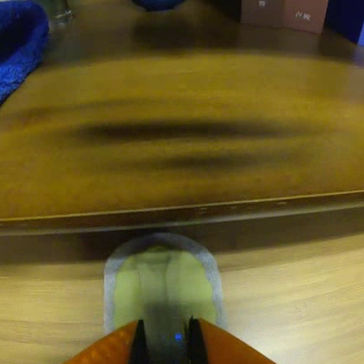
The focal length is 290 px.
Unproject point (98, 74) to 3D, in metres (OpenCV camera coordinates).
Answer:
(-0.046, -0.071, 0.150)

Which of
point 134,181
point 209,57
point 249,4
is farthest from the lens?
point 249,4

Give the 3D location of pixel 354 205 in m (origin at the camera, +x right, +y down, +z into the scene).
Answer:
(0.066, 0.009, 0.097)

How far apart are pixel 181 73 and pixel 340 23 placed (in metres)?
0.198

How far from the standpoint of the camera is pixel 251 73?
0.483 feet

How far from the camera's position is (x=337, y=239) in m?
0.199

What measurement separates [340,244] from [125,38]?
23.9cm

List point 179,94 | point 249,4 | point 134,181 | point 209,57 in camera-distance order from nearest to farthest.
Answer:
point 134,181 → point 179,94 → point 209,57 → point 249,4

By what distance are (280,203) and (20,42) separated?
0.170m

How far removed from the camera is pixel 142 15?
0.761 feet

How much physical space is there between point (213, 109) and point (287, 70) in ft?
0.224

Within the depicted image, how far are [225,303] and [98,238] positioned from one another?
104mm

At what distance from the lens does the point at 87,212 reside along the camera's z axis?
0.290 feet

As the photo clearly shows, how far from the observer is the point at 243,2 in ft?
0.606

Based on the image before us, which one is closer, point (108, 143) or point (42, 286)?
point (108, 143)

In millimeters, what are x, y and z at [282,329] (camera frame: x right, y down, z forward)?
(66, 107, 156)

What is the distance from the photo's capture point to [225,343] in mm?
104

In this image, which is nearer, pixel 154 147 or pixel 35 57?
pixel 154 147

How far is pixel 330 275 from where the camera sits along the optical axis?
17.9cm

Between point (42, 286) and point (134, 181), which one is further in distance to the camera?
point (42, 286)

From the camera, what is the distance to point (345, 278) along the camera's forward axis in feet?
0.580

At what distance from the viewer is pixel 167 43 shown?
0.177 meters

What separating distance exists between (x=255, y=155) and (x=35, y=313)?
0.183 metres
